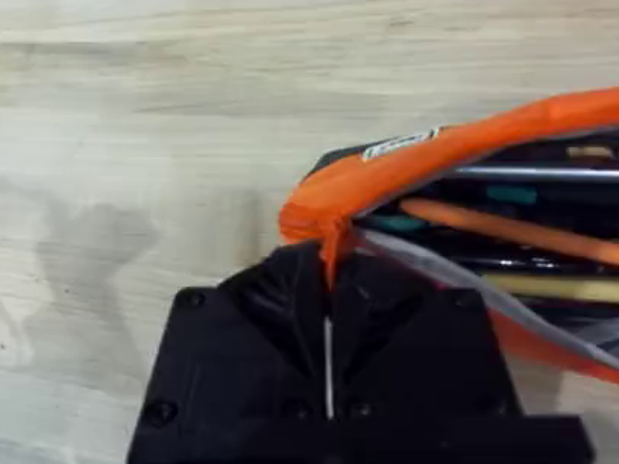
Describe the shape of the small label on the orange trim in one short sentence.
The label is a narrow rectangle.
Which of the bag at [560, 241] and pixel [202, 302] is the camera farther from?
bag at [560, 241]
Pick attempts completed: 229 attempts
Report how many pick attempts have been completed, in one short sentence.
229 pick attempts have been completed.
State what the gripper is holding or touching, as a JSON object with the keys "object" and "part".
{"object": "pouch with pens or pencils inside", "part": "end of the orange trim"}
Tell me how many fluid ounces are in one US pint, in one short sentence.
One US pint contains 16 US fluid ounces.
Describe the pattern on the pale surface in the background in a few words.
Streaky, wood-like grain
